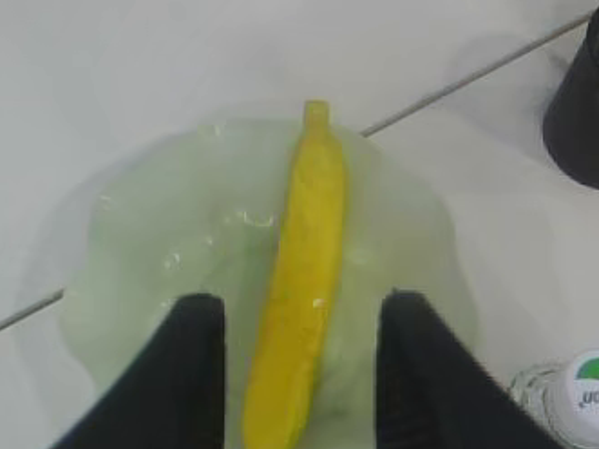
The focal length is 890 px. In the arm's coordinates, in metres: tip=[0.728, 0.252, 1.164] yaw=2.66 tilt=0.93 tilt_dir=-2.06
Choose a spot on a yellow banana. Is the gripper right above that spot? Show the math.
Yellow banana: pixel (301, 265)
Going straight down, the gripper lands: below the image
Error right in the image: about 0.011 m
Error up in the image: about 0.165 m
Image right, in the arm's axes = (cos(yaw), sin(yaw)) = (cos(2.66), sin(2.66)) = (-0.886, 0.463)
Image up, in the arm's axes = (-sin(yaw), cos(yaw)) = (-0.463, -0.886)
Move = error right * image right + error up * image up = 0.011 * (-0.886, 0.463) + 0.165 * (-0.463, -0.886) = (-0.086, -0.141) m
Target = tip + move = (0.728, 0.252) + (-0.086, -0.141) = (0.642, 0.111) m
Length of the move = sqrt((-0.086)^2 + (-0.141)^2) = 0.165 m
Lined up (within 0.02 m)? 0.165 >= 0.02, so no
